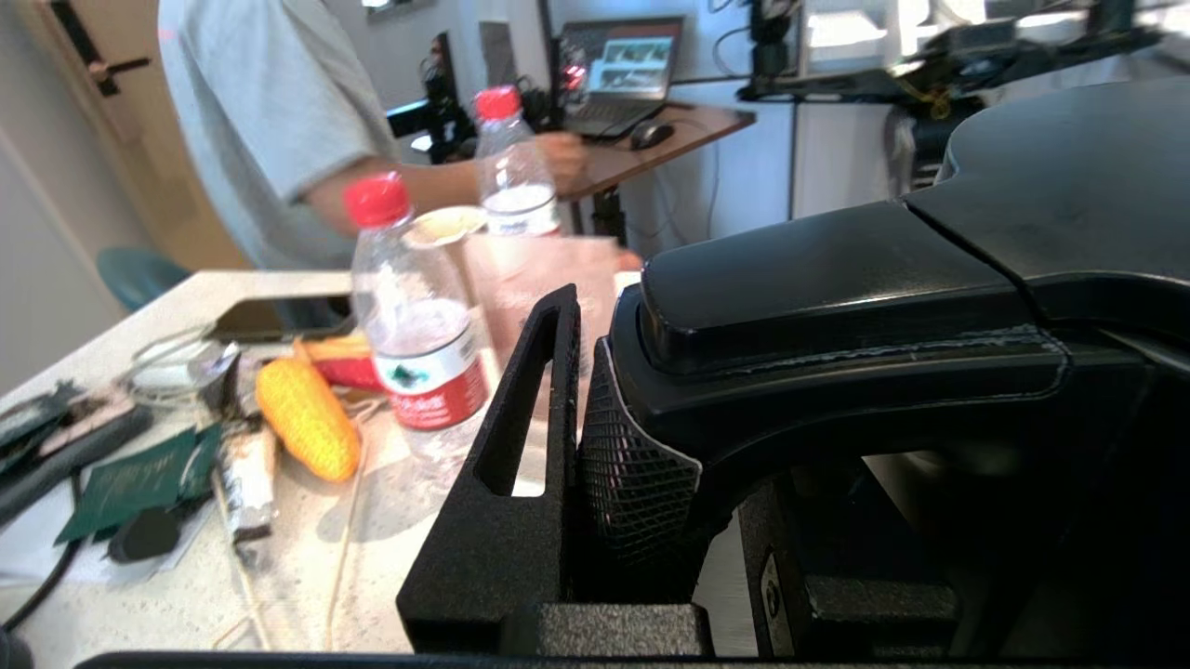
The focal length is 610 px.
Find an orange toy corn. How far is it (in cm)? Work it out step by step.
Position in the image: (295, 398)
Opposite edges: (282, 438), (337, 401)
Span in the image = √((337 - 282)² + (438 - 401)²) = 66 px
Actual span ≈ 4.6 cm
Distance = focal length · actual span / span in the image = 610 · 4.6 / 66 = 42.5 cm
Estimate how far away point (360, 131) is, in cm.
78.9
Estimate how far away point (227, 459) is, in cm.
41.8
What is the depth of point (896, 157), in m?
1.346
